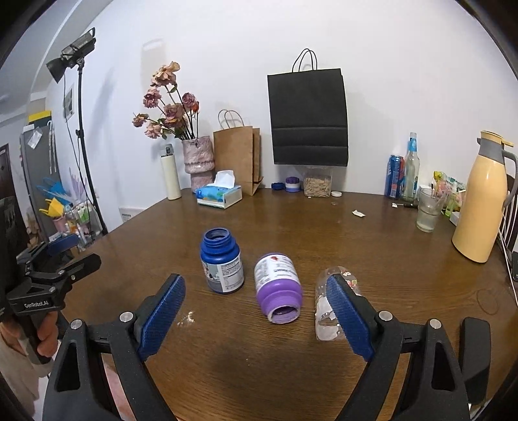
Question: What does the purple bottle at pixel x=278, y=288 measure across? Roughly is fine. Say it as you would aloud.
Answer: Sixty millimetres

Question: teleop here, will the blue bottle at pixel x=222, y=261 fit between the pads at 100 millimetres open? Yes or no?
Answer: Yes

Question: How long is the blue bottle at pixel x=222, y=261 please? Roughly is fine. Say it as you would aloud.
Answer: One hundred six millimetres

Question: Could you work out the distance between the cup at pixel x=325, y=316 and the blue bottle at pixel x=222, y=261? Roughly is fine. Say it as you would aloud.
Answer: One hundred fifty-nine millimetres

